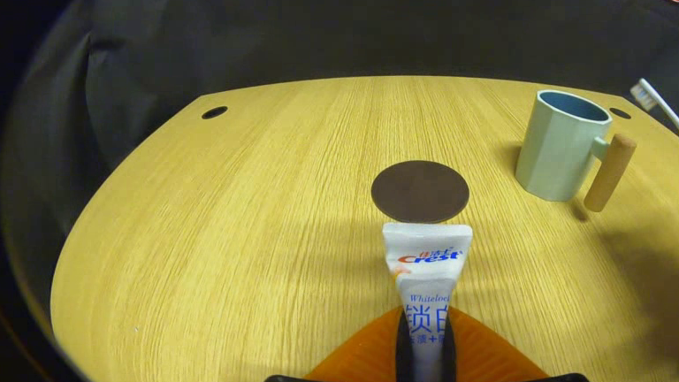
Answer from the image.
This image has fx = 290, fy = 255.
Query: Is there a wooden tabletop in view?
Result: yep
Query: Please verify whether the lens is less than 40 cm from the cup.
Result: yep
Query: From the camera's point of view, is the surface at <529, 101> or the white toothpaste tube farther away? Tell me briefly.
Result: It would be the surface at <529, 101>.
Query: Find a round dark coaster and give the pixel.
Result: <419, 190>
